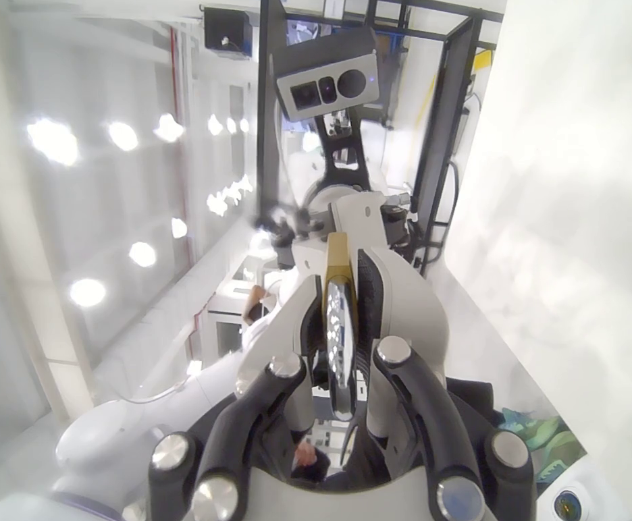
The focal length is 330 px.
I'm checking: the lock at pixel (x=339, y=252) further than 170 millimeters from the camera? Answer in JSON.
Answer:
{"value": false}
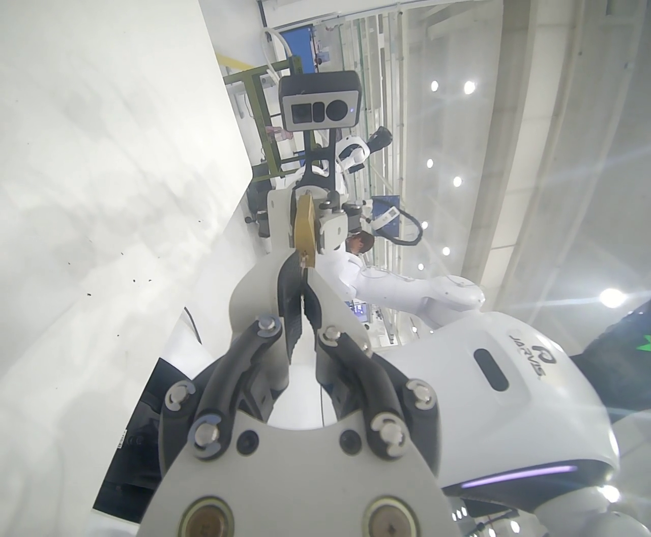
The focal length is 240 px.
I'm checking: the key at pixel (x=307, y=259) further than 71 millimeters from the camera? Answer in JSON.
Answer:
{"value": true}
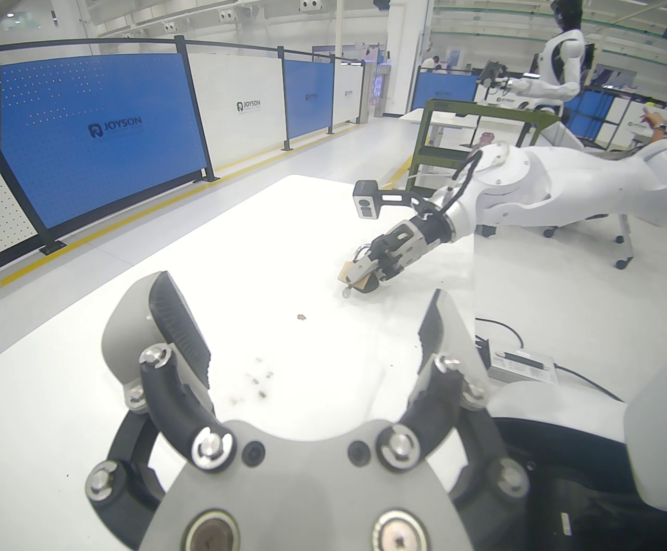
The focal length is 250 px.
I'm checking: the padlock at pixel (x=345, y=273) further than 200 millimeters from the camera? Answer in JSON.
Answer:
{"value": true}
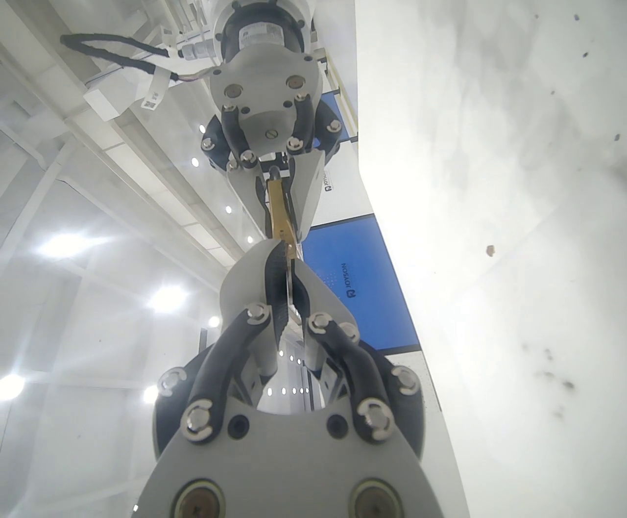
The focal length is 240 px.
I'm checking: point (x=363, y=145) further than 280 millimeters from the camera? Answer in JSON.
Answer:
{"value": true}
